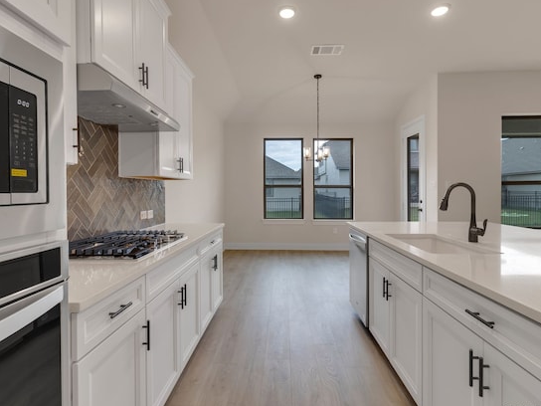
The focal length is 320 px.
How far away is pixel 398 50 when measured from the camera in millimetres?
4135

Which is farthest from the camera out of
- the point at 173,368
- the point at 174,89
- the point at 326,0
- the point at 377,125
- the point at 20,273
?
the point at 377,125

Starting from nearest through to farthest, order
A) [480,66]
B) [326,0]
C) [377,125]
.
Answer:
[326,0] < [480,66] < [377,125]

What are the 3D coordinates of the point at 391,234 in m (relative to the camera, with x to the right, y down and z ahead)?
(0.94, 0.24, 2.47)

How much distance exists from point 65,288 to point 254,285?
338 centimetres

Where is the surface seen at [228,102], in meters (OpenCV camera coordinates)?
(-0.74, -1.76, 5.57)

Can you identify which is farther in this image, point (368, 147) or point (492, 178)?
point (368, 147)

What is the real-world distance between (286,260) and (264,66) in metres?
3.21

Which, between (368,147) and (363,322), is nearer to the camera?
(363,322)

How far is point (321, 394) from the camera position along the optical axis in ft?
6.42

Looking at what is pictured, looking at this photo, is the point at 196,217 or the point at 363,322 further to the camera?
the point at 196,217

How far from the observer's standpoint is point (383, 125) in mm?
6505

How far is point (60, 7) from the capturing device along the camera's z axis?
983 millimetres

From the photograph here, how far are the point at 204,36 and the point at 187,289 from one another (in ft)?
9.44

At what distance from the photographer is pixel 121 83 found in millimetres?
1563

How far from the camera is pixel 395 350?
6.73ft

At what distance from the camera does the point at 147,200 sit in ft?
9.61

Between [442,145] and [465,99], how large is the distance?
75 centimetres

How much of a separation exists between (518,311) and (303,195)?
5.75 meters

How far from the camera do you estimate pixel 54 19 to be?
909 mm

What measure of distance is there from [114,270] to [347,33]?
3676 millimetres

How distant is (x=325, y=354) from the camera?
7.94 feet

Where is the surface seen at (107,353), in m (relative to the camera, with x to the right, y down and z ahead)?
(-0.59, 0.55, 1.16)
